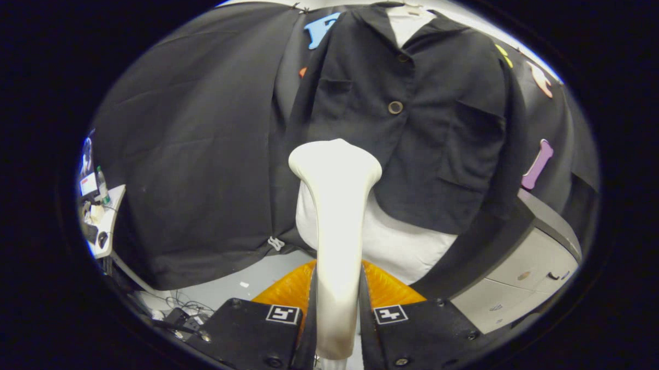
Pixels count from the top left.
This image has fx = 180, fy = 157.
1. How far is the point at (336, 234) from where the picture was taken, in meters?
The camera is separated from the point at (336, 234) by 0.123 meters.
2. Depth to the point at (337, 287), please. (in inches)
The z-distance from the camera to the point at (337, 287) is 3.9 inches.
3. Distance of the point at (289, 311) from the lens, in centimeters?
From where the picture was taken, the point at (289, 311) is about 5.9 centimeters away.
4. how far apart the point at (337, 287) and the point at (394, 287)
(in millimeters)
Measured point to point, the point at (337, 287) and the point at (394, 287) are 38 millimeters apart.
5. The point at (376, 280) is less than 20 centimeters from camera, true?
yes
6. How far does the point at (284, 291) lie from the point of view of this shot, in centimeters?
In camera coordinates, the point at (284, 291) has a depth of 8.5 centimeters.
